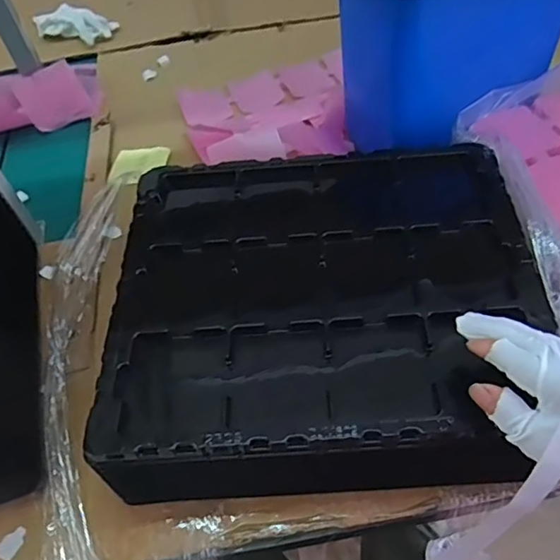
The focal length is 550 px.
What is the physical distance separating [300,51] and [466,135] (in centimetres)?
43.4

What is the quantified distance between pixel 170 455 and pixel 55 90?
0.68 m

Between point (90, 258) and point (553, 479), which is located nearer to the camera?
point (553, 479)

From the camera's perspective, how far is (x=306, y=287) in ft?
1.59

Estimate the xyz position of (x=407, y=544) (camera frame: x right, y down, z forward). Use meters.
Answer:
(0.162, 0.339, 0.652)

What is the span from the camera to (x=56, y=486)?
0.46 meters

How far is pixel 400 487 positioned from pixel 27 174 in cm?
76.4

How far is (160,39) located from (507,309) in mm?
835

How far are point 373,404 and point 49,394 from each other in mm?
309

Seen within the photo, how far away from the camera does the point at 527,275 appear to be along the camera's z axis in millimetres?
466

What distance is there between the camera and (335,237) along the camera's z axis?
0.53 m

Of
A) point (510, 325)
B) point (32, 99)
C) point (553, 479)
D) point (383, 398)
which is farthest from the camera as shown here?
point (32, 99)

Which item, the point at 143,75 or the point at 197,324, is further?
the point at 143,75

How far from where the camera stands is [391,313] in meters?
0.46

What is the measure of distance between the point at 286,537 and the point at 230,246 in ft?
0.89

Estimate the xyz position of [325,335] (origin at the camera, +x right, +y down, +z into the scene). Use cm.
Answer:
(3.8, 4.8, 45.0)

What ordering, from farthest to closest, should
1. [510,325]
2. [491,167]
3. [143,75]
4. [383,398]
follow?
1. [143,75]
2. [491,167]
3. [383,398]
4. [510,325]

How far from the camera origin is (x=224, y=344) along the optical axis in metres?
0.46

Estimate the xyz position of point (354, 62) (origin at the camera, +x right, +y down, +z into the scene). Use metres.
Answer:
(0.086, -0.241, 0.666)

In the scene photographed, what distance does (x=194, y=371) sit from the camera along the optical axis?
44.7 centimetres

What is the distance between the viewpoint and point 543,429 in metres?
0.33

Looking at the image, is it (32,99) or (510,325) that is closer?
(510,325)

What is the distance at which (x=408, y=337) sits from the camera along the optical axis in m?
0.44
